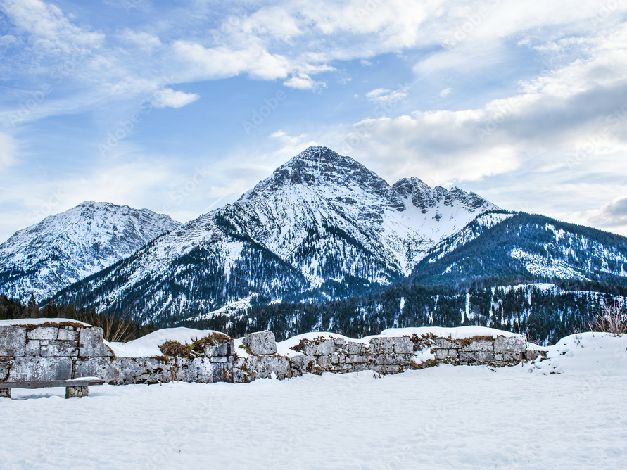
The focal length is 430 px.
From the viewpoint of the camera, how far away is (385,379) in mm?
13230

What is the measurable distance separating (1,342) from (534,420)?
38.6ft

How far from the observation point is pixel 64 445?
19.6 feet

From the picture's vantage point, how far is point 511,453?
5.21 meters

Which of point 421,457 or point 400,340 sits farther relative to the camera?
point 400,340

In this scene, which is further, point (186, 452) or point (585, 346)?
point (585, 346)

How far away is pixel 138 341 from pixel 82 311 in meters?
48.9

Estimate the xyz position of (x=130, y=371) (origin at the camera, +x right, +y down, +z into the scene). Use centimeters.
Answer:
(-487, 364, 1169)

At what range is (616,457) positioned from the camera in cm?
482

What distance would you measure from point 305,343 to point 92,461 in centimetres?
909

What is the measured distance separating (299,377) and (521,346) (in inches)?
302

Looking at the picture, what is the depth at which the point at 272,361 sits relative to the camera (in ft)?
44.0

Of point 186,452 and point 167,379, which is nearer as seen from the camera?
point 186,452

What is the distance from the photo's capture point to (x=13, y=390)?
400 inches

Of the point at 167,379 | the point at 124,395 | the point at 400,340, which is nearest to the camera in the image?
the point at 124,395

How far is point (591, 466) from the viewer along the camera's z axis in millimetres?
4627

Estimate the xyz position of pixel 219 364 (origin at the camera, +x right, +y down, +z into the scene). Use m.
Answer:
(-2.75, 3.81, 12.77)

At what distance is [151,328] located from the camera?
239 ft

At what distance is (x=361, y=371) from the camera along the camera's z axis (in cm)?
1414

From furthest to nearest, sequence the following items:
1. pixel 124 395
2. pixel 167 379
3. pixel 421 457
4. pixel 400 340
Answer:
pixel 400 340 > pixel 167 379 > pixel 124 395 > pixel 421 457

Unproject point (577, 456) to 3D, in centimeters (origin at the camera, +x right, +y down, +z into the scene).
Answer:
(306, 258, 496)

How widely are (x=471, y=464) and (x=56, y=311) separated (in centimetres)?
6172

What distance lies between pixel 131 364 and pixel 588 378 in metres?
11.8
